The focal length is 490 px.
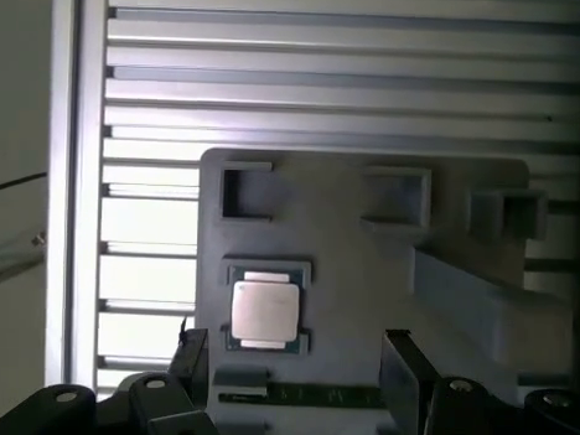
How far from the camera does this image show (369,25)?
1.064 ft

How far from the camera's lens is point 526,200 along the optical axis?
300 mm

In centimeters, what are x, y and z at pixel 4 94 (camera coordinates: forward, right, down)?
(111.0, -68.3, -29.3)

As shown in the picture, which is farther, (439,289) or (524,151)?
(524,151)

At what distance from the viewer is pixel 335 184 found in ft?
1.065

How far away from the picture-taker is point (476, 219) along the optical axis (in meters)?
0.322

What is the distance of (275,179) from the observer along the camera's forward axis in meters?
0.323

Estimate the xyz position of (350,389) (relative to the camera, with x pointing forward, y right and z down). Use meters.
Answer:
(0.333, 0.039, 0.114)

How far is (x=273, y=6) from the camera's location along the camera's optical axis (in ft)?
1.050

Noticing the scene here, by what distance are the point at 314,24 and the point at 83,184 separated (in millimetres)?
189

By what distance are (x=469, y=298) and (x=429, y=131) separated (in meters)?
0.136

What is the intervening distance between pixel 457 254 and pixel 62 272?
0.266 meters

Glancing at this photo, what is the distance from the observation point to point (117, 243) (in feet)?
1.080

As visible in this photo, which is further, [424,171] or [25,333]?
[25,333]

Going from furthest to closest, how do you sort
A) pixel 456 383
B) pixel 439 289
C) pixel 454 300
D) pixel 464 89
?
1. pixel 464 89
2. pixel 439 289
3. pixel 454 300
4. pixel 456 383

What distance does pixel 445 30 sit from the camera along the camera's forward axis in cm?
32.7

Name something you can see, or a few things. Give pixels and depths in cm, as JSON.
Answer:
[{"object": "cpu", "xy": [265, 310], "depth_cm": 31.4}]

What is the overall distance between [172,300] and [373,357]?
141mm
